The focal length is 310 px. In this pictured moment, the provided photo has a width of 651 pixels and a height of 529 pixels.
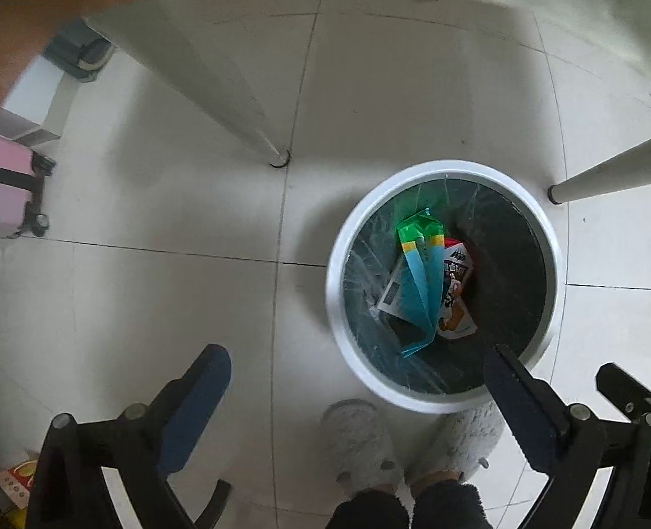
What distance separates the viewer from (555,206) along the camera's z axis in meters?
0.535

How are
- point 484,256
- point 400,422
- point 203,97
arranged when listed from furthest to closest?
point 400,422 → point 484,256 → point 203,97

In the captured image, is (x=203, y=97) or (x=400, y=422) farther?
(x=400, y=422)

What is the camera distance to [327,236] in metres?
0.643

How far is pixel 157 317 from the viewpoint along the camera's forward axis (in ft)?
2.317

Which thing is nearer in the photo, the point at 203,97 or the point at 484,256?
the point at 203,97

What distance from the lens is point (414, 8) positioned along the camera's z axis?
0.581 m

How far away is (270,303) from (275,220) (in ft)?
0.590

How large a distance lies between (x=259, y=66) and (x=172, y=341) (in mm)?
730

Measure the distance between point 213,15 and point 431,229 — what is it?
913 mm

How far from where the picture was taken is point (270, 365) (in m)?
0.666

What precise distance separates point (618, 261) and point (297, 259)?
801 millimetres

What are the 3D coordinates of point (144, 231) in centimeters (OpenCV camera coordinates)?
(-48.2, -8.2, 70.7)

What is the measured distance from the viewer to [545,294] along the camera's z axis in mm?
302

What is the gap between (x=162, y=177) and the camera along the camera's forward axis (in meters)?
0.698

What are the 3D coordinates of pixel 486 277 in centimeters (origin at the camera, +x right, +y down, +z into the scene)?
(24.7, 2.1, 42.5)

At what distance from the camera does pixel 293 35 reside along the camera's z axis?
64.1 centimetres

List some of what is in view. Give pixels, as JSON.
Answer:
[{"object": "white round bin", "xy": [452, 167]}]
